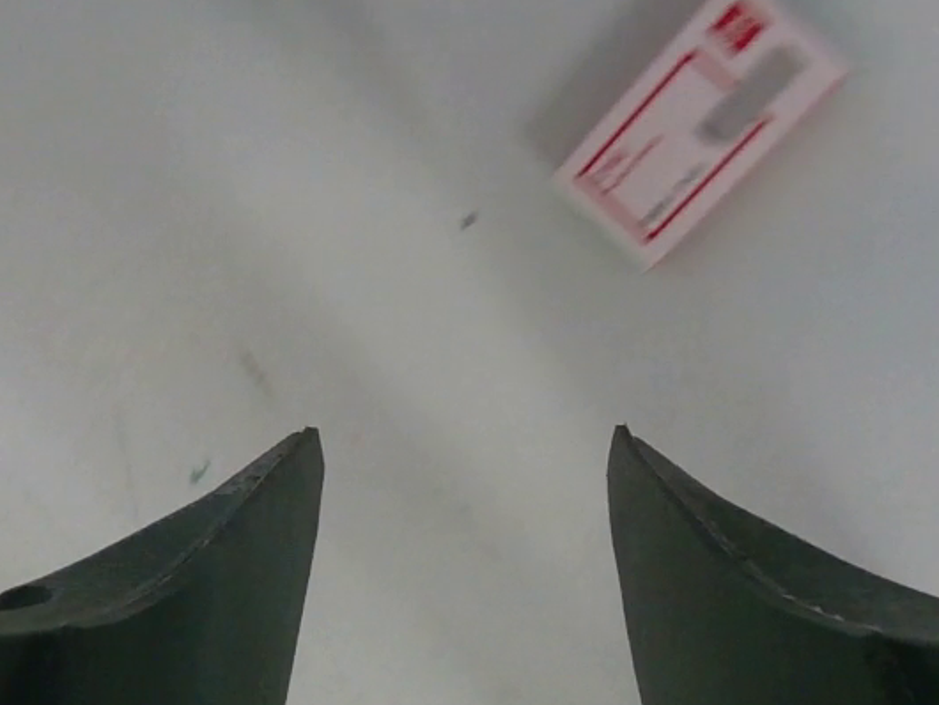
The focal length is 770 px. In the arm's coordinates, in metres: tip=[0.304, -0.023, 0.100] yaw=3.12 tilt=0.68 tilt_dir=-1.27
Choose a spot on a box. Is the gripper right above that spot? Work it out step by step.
Box: pixel (748, 69)
Going straight down, the gripper lands at: (536, 346)
Error right in the picture ≈ 0.053 m
Error up in the picture ≈ 0.077 m
Picture right, in the arm's axes = (cos(yaw), sin(yaw)) = (cos(3.12), sin(3.12)) = (-1.000, 0.022)
Picture up, in the arm's axes = (-sin(yaw), cos(yaw)) = (-0.022, -1.000)
Move = error right × picture right + error up × picture up = 0.053 × (-1.000, 0.022) + 0.077 × (-0.022, -1.000) = (-0.055, -0.076) m
Goal = tip + move = (0.304, -0.023) + (-0.055, -0.076) = (0.249, -0.099) m
Length of the move = √((-0.055)² + (-0.076)²) = 0.094 m
Lined up (within 0.02 m)? 0.094 ≥ 0.02, so no
